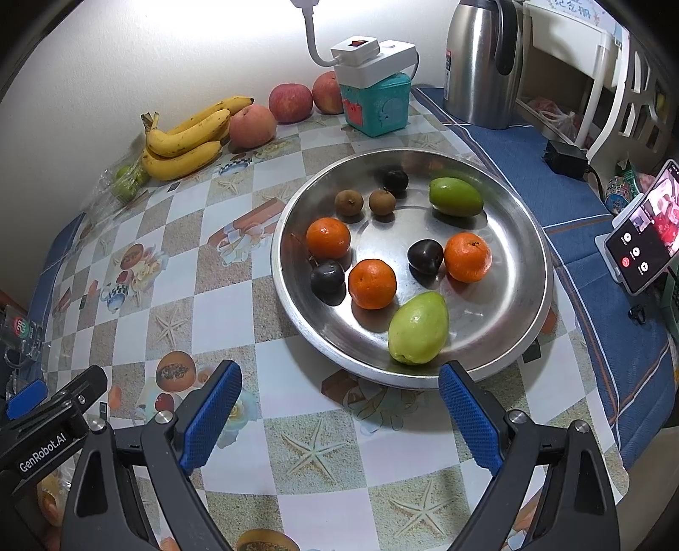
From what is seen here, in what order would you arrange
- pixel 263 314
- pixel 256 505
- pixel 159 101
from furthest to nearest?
1. pixel 159 101
2. pixel 263 314
3. pixel 256 505

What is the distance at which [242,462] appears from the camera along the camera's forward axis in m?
0.16

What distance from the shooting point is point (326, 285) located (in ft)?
0.64

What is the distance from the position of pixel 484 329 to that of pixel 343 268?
0.411ft

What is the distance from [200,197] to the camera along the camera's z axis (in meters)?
0.29

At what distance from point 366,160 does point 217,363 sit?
0.777 ft

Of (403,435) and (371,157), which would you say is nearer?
(403,435)

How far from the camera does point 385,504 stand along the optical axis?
0.13m

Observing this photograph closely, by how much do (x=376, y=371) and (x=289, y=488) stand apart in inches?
4.32

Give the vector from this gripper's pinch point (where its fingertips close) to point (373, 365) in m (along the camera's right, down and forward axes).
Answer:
(0.020, 0.008, 0.021)

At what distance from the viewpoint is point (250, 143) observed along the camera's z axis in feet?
1.04

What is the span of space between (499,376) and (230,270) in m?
0.25

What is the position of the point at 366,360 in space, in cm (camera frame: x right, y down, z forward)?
(1.8, 4.3, 15.9)

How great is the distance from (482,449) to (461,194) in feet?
0.68

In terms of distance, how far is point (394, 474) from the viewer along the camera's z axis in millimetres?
141

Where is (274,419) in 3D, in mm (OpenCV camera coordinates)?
(-46, 93, 170)

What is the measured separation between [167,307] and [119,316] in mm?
94

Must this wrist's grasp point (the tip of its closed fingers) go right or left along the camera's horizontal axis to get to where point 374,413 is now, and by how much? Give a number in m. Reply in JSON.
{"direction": "right", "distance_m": 0.024}

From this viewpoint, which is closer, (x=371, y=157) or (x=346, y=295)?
(x=346, y=295)

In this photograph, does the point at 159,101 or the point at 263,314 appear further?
the point at 159,101

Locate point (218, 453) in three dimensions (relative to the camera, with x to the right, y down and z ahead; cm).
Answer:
(-9.4, 12.7, 16.0)

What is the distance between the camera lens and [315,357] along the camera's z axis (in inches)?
7.40

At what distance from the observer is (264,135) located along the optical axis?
1.031ft

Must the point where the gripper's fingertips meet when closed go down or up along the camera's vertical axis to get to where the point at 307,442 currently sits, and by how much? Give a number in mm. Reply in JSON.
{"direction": "down", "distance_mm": 69}

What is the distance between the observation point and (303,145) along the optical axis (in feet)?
1.02

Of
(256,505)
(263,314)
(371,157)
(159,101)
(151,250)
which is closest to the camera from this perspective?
(256,505)

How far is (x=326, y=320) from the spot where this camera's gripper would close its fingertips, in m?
0.06
